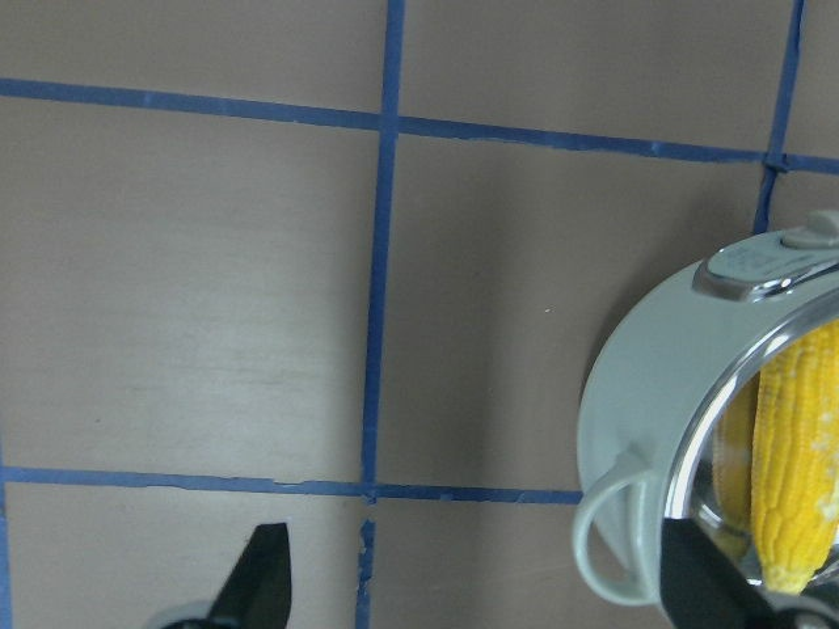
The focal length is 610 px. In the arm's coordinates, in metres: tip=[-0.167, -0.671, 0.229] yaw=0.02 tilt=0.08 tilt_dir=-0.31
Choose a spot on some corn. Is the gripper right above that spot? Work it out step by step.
Corn: pixel (796, 419)
Spot straight below the gripper: (415, 356)
Error right in the image ≈ 0.200 m
Error up in the image ≈ -0.026 m
Image right, in the arm's axes = (cos(yaw), sin(yaw)) = (cos(0.02), sin(0.02)) = (1.000, 0.020)
Image up, in the arm's axes = (-sin(yaw), cos(yaw)) = (-0.020, 1.000)
Move = error right · image right + error up · image up = 0.200 · (1.000, 0.020) + (-0.026) · (-0.020, 1.000) = (0.201, -0.022) m
Goal = tip + move = (-0.167, -0.671) + (0.201, -0.022) = (0.034, -0.693) m
Length of the move = √(0.201² + (-0.022)²) = 0.202 m
Lined up (within 0.02 m)? 0.202 ≥ 0.02, so no
